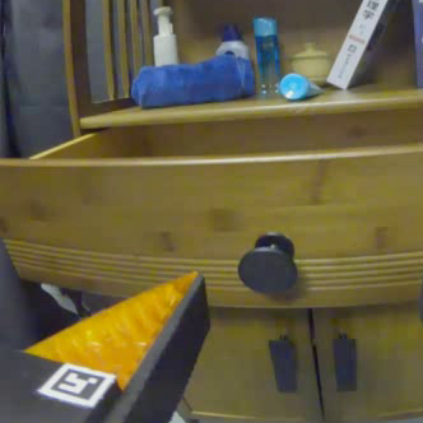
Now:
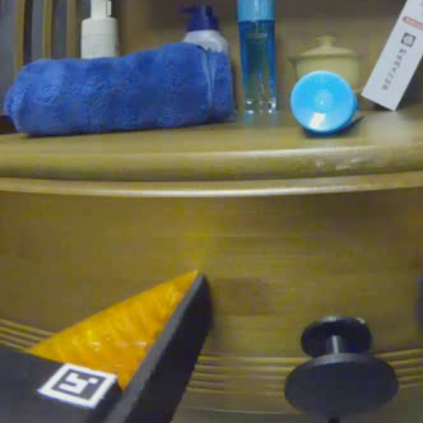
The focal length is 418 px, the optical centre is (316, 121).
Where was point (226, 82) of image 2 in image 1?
[250, 76]
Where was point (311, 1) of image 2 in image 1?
[301, 17]
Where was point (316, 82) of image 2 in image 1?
[291, 80]
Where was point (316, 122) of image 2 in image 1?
[290, 94]
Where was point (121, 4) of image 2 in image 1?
[176, 23]
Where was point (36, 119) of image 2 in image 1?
[152, 99]
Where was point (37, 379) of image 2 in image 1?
on the gripper
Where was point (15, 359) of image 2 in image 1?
on the gripper
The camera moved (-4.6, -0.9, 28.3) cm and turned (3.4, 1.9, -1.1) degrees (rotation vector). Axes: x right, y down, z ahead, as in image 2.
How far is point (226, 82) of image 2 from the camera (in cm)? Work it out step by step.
Match in image 1: (250, 76)
Lens distortion: too large to triangulate
Depth by eye ≈ 30.8 cm
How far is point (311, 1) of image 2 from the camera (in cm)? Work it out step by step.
Match in image 1: (301, 17)
Lens distortion: too large to triangulate
Depth by eye ≈ 51.5 cm
